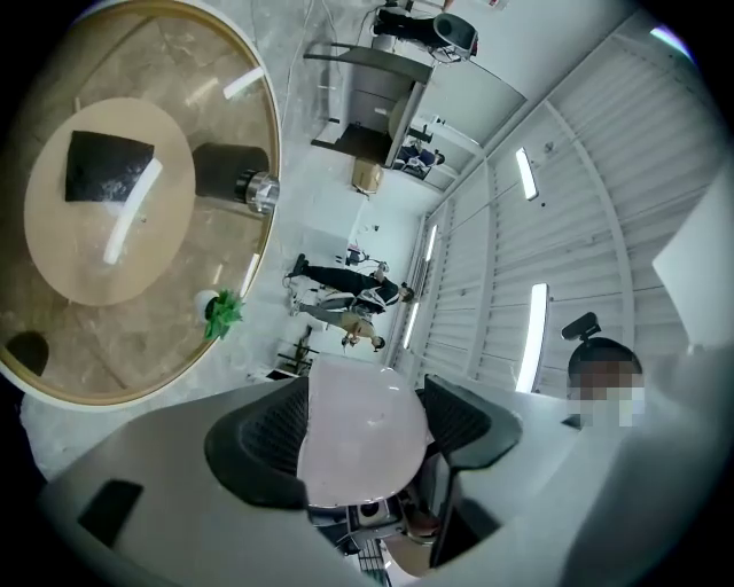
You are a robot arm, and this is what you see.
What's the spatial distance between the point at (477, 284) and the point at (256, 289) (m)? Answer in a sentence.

The distance from the point at (477, 284) to the point at (256, 289) is 3.38 m.

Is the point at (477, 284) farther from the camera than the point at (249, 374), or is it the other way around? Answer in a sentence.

Between the point at (249, 374) and the point at (477, 284), the one that lies farther from the camera is the point at (477, 284).

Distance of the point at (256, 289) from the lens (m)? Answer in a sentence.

The depth of the point at (256, 289) is 1.32 m.

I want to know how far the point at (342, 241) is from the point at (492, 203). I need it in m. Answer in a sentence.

The point at (492, 203) lies at a distance from the point at (342, 241) of about 3.14 m.

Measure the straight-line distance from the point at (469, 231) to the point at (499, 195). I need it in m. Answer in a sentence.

The actual distance between the point at (469, 231) and the point at (499, 195) is close to 1.05 m.

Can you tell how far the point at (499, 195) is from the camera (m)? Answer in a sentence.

Along the camera's viewing axis, the point at (499, 195) is 2.65 m out.

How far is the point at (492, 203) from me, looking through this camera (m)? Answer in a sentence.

Relative to the camera, the point at (492, 203) sits at a depth of 2.82 m.

